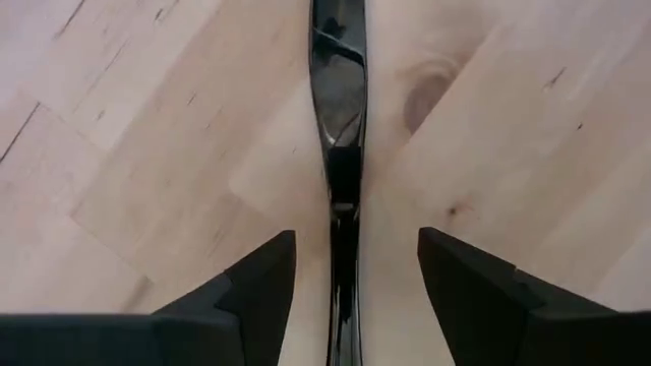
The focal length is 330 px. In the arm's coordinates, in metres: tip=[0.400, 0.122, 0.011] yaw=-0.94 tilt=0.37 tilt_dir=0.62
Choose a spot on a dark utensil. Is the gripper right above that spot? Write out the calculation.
Dark utensil: pixel (338, 102)
Going straight down, the gripper lands at: (355, 238)
Gap right in the image ≈ -0.006 m
Gap up in the image ≈ 0.050 m
Image right, in the arm's axes = (cos(yaw), sin(yaw)) = (cos(-0.94), sin(-0.94)) = (0.590, -0.808)
Image up, in the arm's axes = (-sin(yaw), cos(yaw)) = (0.808, 0.590)
Move = gap right × image right + gap up × image up = -0.006 × (0.590, -0.808) + 0.050 × (0.808, 0.590) = (0.037, 0.034) m
Target = tip + move = (0.400, 0.122) + (0.037, 0.034) = (0.437, 0.156) m
Distance to move = √(0.037² + 0.034²) = 0.050 m
Lined up (within 0.02 m)? 0.050 ≥ 0.02, so no
